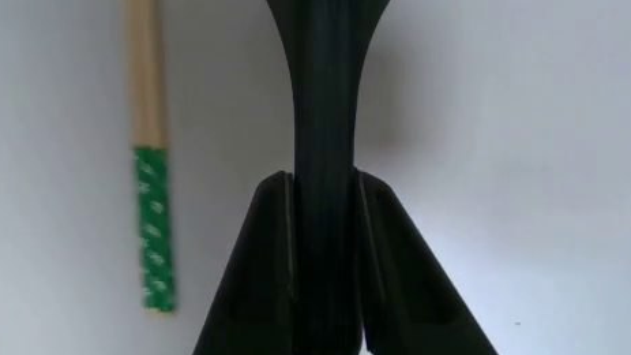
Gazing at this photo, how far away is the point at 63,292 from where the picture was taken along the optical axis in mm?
208

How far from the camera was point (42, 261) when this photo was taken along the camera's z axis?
20.6cm

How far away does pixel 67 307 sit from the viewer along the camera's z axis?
0.209 metres

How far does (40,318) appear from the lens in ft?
0.691

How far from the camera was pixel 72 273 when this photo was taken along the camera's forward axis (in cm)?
20.7

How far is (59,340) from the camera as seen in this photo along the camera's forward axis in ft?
0.698

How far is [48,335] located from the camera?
21.2 cm

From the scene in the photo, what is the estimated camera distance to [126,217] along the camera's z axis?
20.1cm
